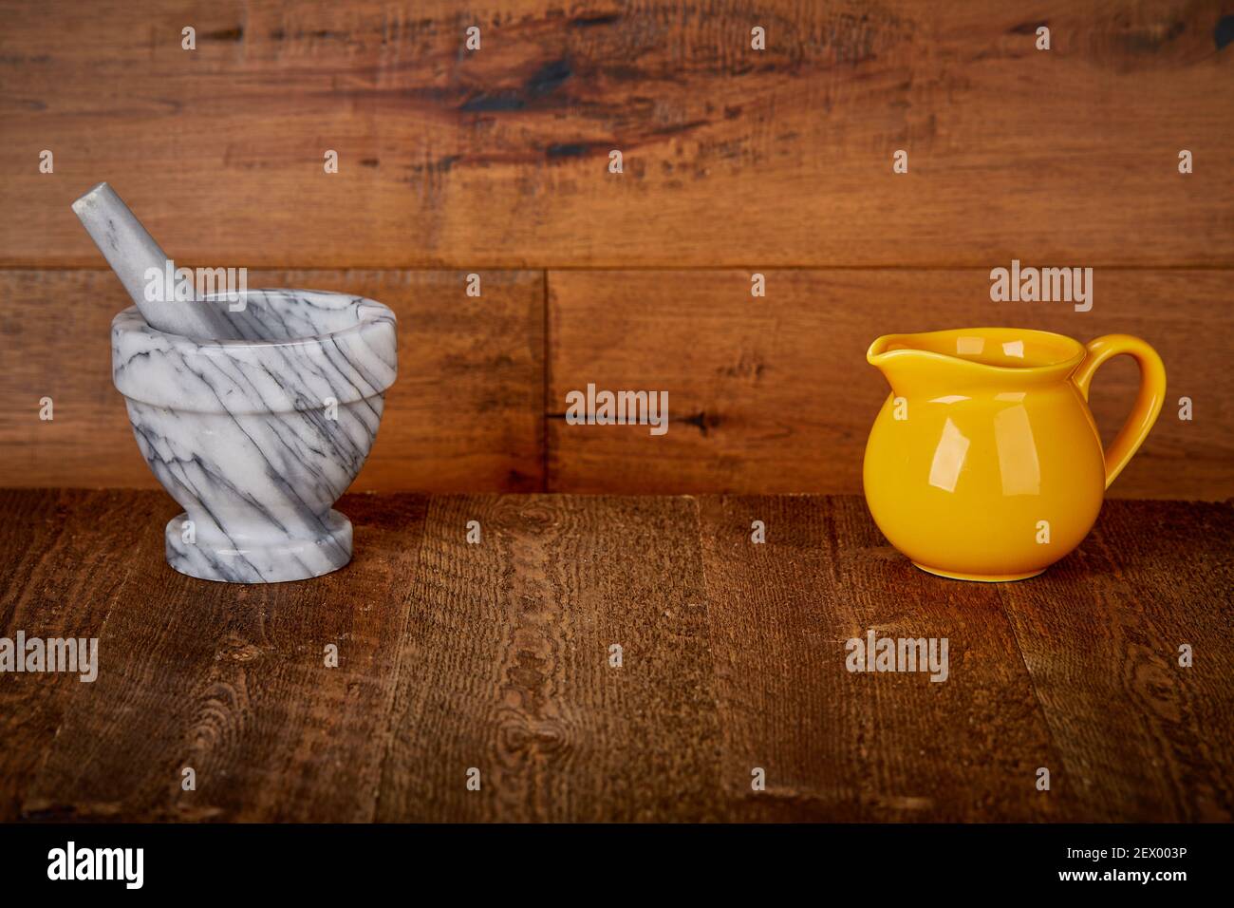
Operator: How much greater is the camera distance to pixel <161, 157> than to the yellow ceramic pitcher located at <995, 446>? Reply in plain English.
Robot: Seen from the camera, pixel <161, 157> lies further off than the yellow ceramic pitcher located at <995, 446> by about 14.4 centimeters.
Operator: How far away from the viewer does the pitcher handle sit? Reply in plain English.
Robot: The pitcher handle sits 70.4 centimeters from the camera.
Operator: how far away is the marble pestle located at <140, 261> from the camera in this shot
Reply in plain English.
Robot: As far as I can tell, the marble pestle located at <140, 261> is 68.6 centimeters from the camera.
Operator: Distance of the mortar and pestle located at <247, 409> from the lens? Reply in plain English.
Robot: The mortar and pestle located at <247, 409> is at a depth of 66.0 centimeters.
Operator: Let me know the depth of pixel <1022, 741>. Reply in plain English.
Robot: Seen from the camera, pixel <1022, 741> lies at a depth of 59.1 centimeters.
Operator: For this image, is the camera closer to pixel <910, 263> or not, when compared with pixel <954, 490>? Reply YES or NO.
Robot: NO
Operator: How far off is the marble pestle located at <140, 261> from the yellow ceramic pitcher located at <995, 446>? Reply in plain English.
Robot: A string stretched from the yellow ceramic pitcher located at <995, 446> to the marble pestle located at <140, 261> would measure 31.2 centimeters.
